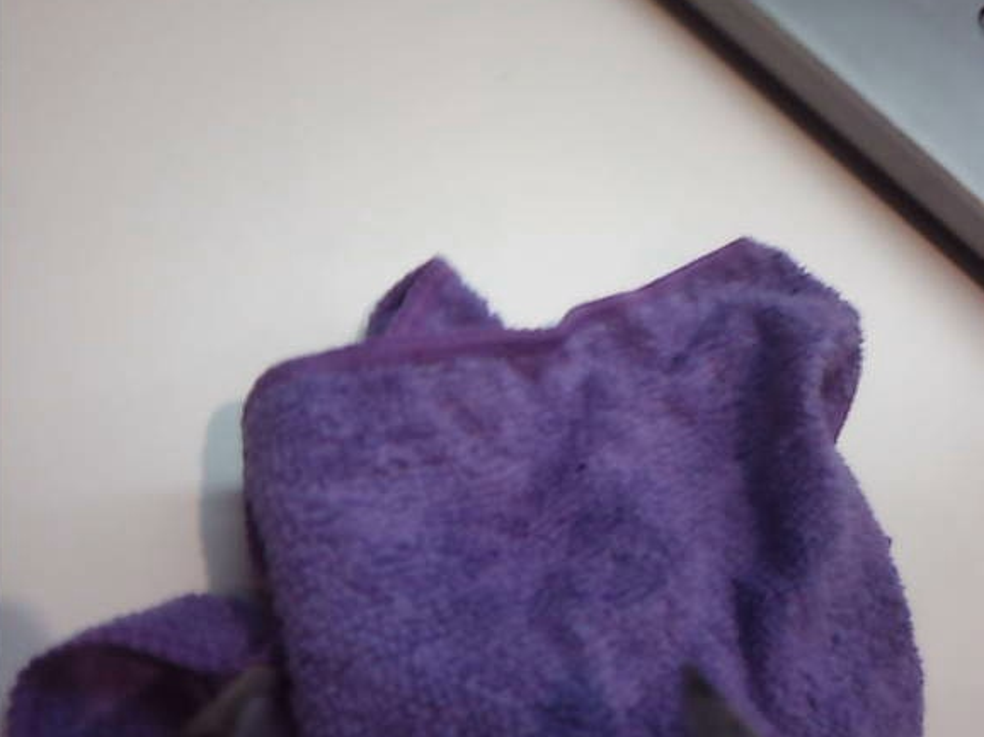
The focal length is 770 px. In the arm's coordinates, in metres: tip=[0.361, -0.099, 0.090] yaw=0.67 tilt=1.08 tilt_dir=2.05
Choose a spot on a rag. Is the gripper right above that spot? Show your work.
Rag: at (586, 557)
Going straight down, the gripper lands at: (435, 718)
Offset right in the picture ≈ 0.029 m
Offset up in the picture ≈ 0.030 m
Picture right, in the arm's axes = (cos(yaw), sin(yaw)) = (cos(0.67), sin(0.67)) = (0.784, 0.621)
Picture up, in the arm's axes = (-sin(yaw), cos(yaw)) = (-0.621, 0.784)
Move = offset right · picture right + offset up · picture up = 0.029 · (0.784, 0.621) + 0.030 · (-0.621, 0.784) = (0.004, 0.042) m
Target = tip + move = (0.361, -0.099) + (0.004, 0.042) = (0.365, -0.057) m
Length of the move = √(0.004² + 0.042²) = 0.042 m
Lined up (within 0.02 m)? 0.042 ≥ 0.02, so no
